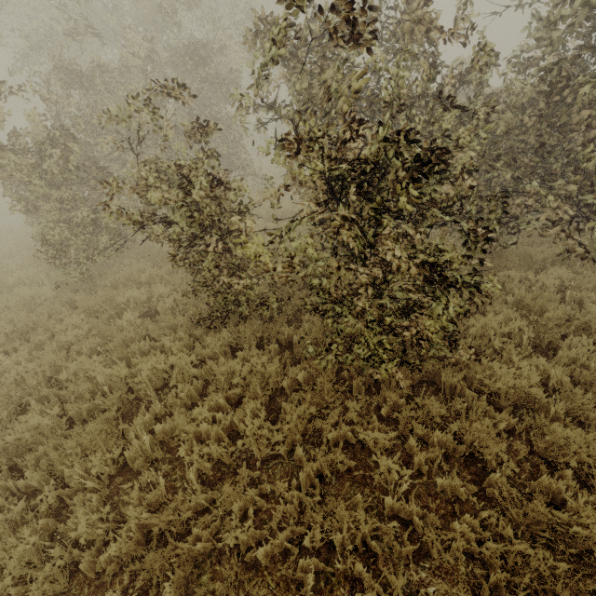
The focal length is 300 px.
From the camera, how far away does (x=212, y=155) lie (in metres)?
4.34

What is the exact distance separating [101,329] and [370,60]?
251 inches

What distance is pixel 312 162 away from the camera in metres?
2.76

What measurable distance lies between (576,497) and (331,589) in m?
2.84

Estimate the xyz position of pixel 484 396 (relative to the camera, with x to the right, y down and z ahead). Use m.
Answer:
(2.62, 1.38, 4.19)

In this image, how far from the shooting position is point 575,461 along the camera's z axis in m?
3.42

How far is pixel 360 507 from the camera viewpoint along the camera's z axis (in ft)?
10.3

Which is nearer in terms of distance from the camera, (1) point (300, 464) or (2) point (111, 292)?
(1) point (300, 464)

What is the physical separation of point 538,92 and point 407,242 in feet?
11.4

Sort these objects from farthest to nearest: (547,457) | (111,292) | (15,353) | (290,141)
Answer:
1. (111,292)
2. (15,353)
3. (547,457)
4. (290,141)

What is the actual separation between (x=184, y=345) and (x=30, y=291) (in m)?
4.71

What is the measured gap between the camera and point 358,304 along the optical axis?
311 centimetres

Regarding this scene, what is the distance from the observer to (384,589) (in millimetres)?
2875

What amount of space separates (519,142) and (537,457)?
526 centimetres

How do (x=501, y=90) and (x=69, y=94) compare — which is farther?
(x=69, y=94)

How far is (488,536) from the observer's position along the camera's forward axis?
3143mm

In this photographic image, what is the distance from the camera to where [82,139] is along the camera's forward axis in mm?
7629

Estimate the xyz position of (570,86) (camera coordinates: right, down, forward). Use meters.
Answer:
(4.24, -3.30, 4.64)

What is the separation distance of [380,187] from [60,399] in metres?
6.07

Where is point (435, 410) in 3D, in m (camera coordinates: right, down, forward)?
(1.82, 1.49, 3.96)

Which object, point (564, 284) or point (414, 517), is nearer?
point (414, 517)

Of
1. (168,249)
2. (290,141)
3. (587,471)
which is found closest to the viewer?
(290,141)

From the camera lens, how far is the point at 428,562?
3.02 meters
